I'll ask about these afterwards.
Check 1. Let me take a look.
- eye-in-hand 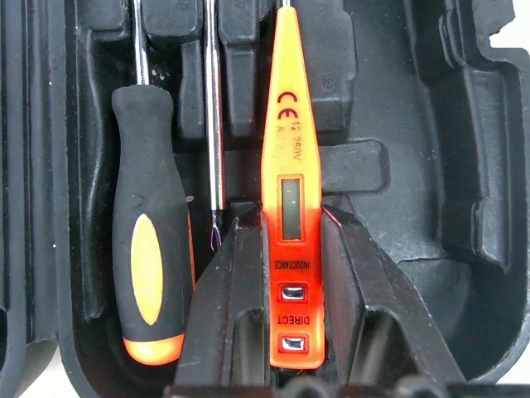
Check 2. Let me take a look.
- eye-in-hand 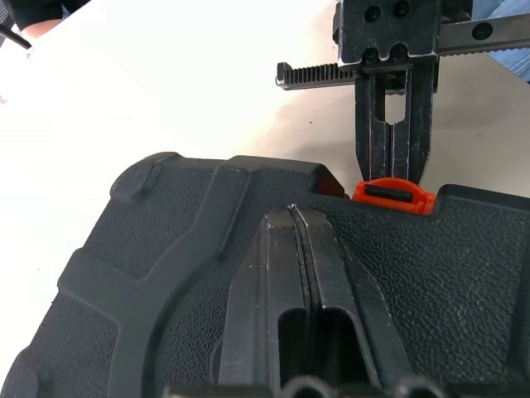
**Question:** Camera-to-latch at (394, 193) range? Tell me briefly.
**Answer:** Roughly 111 mm.

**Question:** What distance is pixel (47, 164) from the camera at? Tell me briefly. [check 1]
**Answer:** Depth: 90 mm.

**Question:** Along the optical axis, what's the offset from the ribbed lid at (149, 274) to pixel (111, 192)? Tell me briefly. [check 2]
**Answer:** Just about 30 mm.

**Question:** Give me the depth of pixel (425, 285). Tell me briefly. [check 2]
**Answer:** Close to 89 mm.

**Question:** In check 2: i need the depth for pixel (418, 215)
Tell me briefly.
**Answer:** Around 99 mm.

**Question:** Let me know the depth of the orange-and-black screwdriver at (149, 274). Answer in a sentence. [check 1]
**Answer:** The camera is 91 mm from the orange-and-black screwdriver at (149, 274).

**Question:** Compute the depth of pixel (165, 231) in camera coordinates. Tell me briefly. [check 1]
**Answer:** 93 mm from the camera.

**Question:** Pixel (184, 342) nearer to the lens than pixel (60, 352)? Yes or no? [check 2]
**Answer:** Yes

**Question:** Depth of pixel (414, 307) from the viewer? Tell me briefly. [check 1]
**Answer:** 60 mm from the camera.

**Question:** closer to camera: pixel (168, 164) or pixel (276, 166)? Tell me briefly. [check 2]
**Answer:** Pixel (276, 166).

